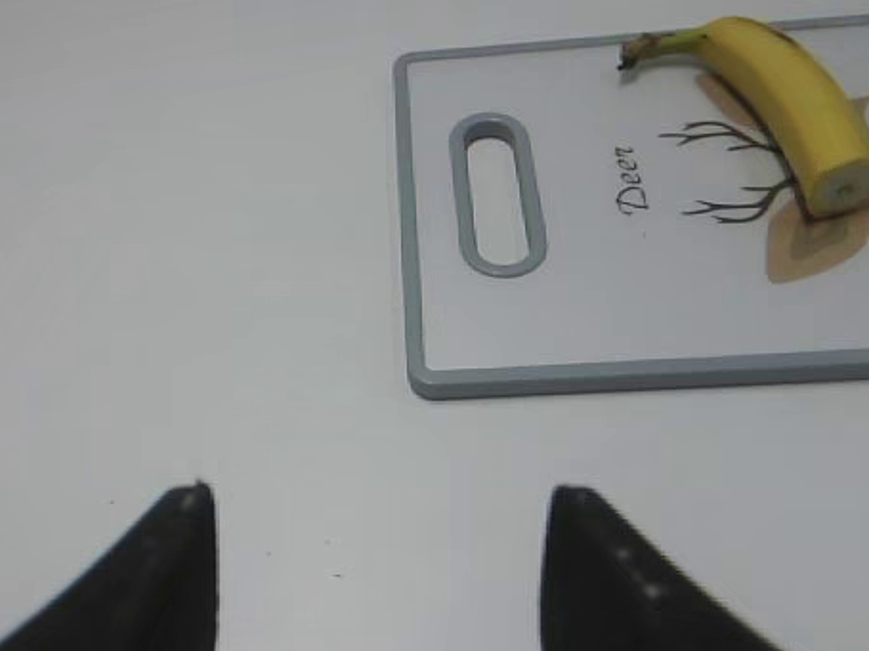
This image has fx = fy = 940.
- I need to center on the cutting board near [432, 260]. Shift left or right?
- Right
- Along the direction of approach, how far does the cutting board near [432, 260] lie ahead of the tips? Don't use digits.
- Thirty-two centimetres
